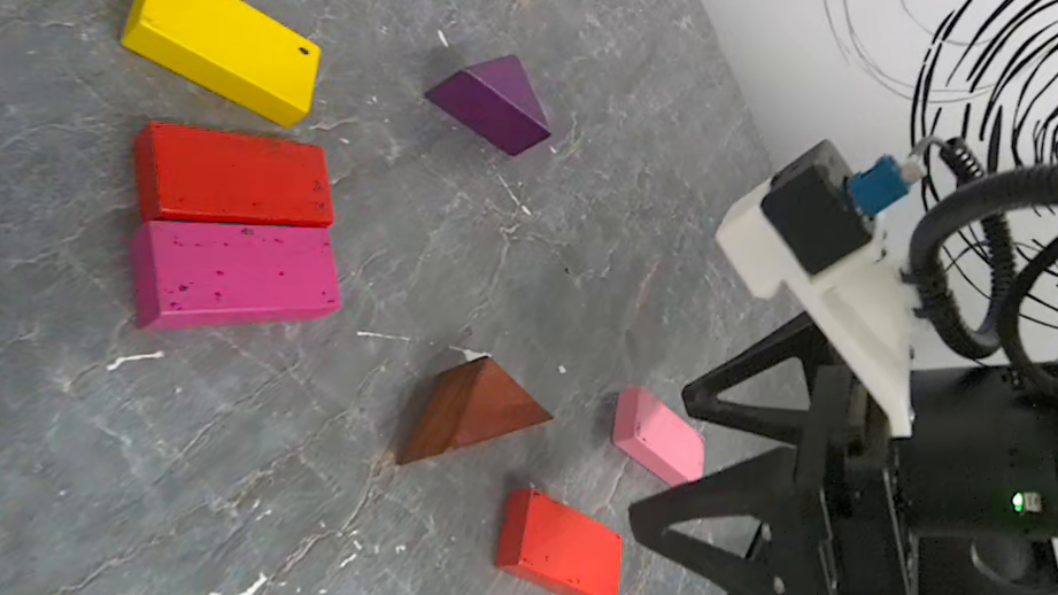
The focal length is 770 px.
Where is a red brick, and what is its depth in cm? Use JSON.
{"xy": [230, 177], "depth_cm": 25.6}
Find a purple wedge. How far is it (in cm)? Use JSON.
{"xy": [495, 107], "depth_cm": 36.6}
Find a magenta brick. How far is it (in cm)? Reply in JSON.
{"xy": [236, 275], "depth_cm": 24.6}
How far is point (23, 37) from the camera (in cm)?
23.2
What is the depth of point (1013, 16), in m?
0.619
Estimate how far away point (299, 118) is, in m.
0.290
